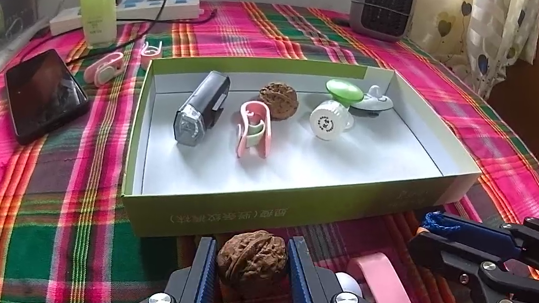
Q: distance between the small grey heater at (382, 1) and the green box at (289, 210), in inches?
approx. 17.9 in
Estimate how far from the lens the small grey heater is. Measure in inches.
approx. 15.6 in
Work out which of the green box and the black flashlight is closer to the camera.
the green box
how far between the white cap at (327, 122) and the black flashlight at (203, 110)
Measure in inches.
approx. 3.6 in
